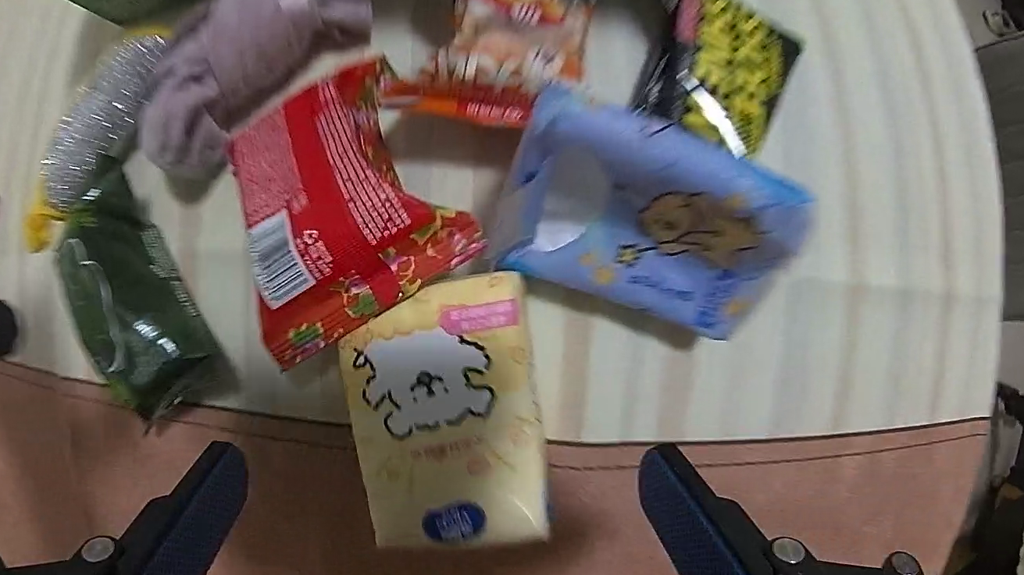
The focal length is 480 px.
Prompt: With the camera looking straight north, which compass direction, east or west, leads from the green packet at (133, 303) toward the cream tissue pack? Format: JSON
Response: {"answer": "east"}

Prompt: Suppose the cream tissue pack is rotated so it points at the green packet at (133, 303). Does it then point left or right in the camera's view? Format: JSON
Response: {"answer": "left"}

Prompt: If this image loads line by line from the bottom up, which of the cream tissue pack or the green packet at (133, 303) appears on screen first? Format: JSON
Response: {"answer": "the cream tissue pack"}

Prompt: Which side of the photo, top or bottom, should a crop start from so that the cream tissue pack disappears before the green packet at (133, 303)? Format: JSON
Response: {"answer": "bottom"}

